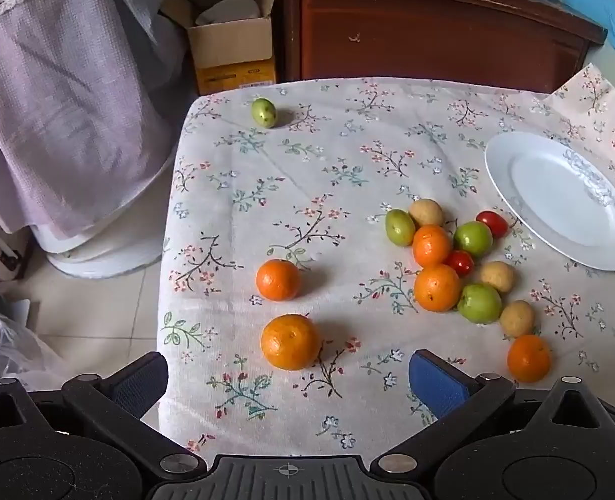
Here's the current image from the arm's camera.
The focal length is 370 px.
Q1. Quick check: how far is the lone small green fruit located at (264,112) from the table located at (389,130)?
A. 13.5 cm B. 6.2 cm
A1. A

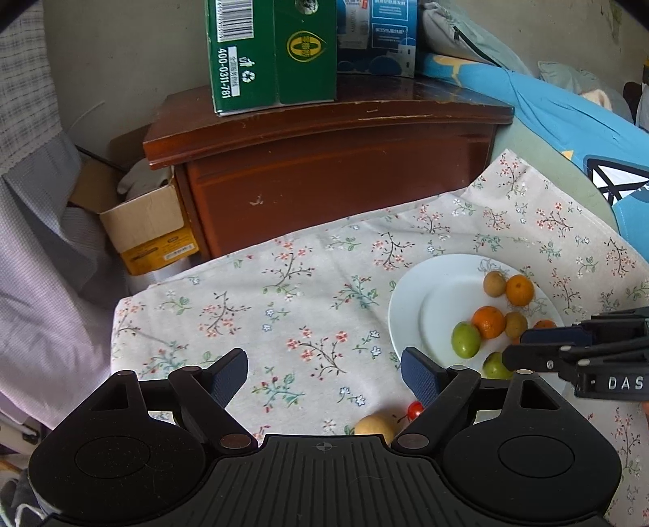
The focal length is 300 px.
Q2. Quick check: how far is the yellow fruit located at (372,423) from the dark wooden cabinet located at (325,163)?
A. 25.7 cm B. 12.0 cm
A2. A

